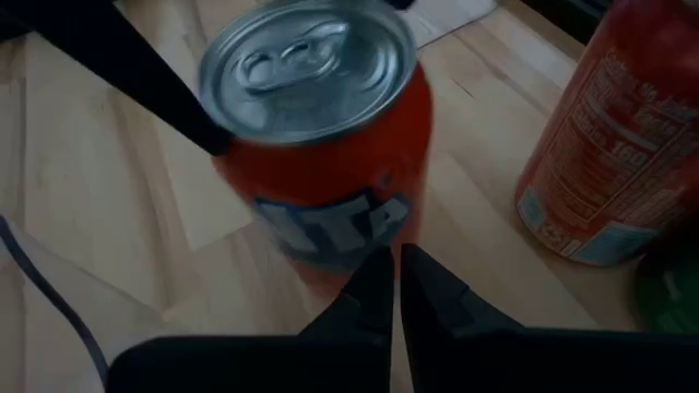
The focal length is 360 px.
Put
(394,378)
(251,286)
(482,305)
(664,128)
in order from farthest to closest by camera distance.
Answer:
(251,286) > (394,378) > (664,128) > (482,305)

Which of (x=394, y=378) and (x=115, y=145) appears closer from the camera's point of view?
(x=394, y=378)

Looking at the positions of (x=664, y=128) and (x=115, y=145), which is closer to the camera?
(x=664, y=128)

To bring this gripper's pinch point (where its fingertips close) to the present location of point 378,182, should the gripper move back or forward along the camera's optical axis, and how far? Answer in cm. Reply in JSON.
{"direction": "back", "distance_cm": 2.1}

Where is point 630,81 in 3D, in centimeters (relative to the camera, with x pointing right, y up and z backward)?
(7.7, 3.2, -9.7)

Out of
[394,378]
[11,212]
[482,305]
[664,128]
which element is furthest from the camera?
[11,212]

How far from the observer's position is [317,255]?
0.11 metres

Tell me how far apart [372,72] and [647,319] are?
160mm

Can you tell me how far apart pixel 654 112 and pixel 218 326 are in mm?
191

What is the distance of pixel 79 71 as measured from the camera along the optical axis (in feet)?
0.98

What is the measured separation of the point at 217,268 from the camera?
0.19m

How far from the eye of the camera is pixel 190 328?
6.99 inches

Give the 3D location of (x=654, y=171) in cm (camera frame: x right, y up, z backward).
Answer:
(9.2, 0.8, -10.7)

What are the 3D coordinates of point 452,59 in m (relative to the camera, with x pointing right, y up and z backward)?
(0.071, 0.099, -0.255)

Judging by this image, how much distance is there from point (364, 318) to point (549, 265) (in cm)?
14.6

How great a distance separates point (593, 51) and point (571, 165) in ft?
0.13

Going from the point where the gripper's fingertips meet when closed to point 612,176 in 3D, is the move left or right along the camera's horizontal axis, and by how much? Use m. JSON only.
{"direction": "right", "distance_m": 0.076}

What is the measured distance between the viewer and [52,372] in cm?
17.4

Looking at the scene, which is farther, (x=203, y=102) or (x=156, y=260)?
(x=156, y=260)

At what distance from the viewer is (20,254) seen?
211 mm

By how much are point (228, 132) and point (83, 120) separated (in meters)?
0.26

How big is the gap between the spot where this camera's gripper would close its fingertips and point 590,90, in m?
0.08

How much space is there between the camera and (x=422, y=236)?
0.619ft

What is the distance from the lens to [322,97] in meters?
0.08

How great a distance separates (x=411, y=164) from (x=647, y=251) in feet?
0.42

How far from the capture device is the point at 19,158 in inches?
9.94

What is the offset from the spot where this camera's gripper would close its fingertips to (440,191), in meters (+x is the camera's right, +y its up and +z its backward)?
(0.039, 0.022, -0.092)
